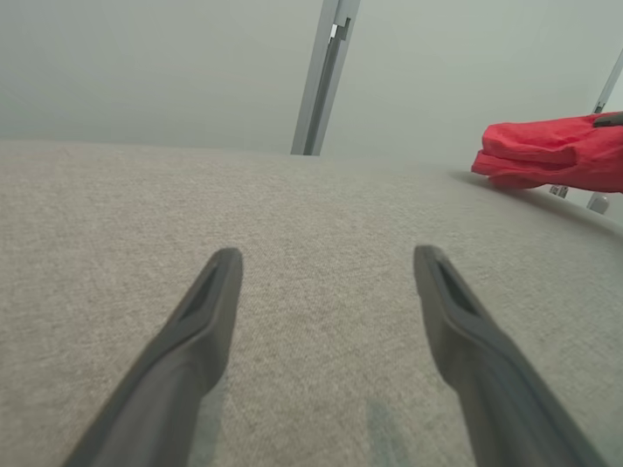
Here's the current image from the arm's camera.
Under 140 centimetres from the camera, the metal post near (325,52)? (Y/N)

Y

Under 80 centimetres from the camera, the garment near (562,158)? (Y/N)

Y

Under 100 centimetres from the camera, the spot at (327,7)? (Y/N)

Y

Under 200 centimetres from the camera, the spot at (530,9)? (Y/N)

Y

